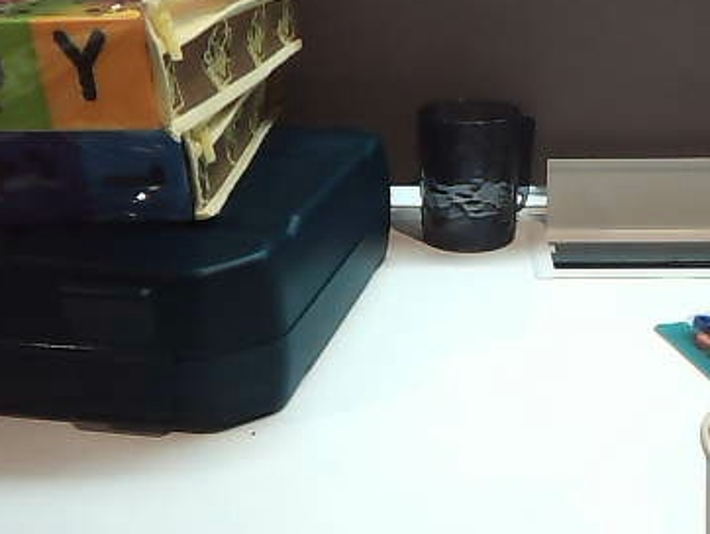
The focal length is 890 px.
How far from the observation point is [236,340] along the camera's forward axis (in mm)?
439

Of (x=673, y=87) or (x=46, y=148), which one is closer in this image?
(x=46, y=148)

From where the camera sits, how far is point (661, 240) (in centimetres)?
66.2

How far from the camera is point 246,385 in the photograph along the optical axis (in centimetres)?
45.0

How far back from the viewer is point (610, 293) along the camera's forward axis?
0.579 m

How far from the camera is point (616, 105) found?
2.253 ft

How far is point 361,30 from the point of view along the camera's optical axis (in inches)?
27.15

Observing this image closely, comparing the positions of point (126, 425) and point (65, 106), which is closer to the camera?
point (65, 106)

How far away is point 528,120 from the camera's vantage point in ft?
2.237

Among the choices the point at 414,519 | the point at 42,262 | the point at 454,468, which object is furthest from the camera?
the point at 42,262

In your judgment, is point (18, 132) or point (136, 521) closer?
point (136, 521)

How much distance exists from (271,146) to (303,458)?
0.253 metres

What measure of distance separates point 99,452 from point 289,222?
145mm

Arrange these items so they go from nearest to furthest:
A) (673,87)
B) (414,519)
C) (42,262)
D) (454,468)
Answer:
(414,519)
(454,468)
(42,262)
(673,87)

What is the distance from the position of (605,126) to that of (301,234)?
0.330 m

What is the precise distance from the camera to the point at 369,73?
0.703m

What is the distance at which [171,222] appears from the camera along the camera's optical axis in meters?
0.474

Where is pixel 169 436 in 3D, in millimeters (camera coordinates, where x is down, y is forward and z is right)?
(84, 454, -91)

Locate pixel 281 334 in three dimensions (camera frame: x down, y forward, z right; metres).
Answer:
(0.034, 0.451, -0.036)

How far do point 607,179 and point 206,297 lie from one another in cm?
37.5

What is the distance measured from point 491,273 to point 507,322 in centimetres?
7.7

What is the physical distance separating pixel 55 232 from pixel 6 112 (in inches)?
2.44

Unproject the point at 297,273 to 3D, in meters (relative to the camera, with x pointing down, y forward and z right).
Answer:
(0.004, 0.466, -0.029)
